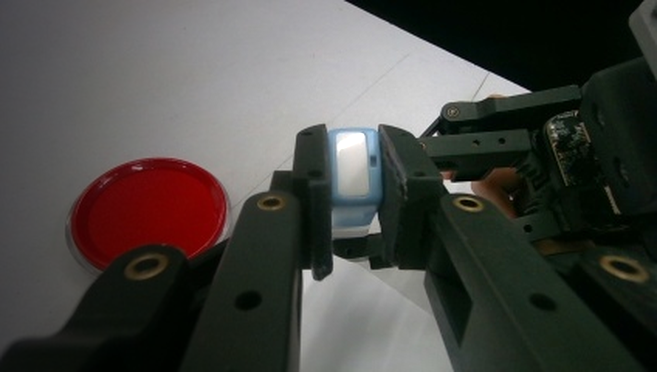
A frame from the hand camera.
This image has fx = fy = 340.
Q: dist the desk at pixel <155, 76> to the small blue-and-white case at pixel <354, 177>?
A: roughly 239 mm
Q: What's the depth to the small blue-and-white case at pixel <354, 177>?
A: roughly 103 mm
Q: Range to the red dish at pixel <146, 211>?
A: roughly 181 mm
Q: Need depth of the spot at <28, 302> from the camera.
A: roughly 152 mm
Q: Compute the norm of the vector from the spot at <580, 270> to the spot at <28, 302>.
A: roughly 208 mm
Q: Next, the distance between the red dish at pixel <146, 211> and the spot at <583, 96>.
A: roughly 203 mm
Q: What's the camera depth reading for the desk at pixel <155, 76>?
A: roughly 270 mm
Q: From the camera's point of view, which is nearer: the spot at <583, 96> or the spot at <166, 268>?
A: the spot at <166, 268>
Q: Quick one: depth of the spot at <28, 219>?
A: roughly 176 mm
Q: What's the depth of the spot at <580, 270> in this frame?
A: roughly 63 mm
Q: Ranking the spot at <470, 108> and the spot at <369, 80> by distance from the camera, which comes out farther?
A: the spot at <369, 80>
